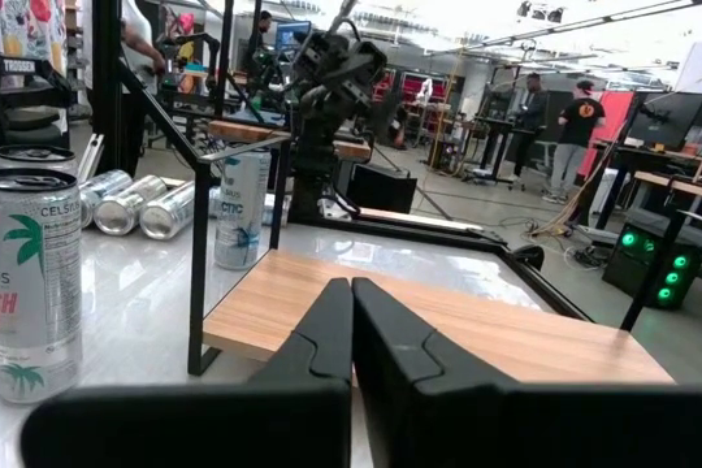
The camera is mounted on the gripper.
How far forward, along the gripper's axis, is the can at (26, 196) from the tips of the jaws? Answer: around 143 mm
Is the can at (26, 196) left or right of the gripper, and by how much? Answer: left 180 mm
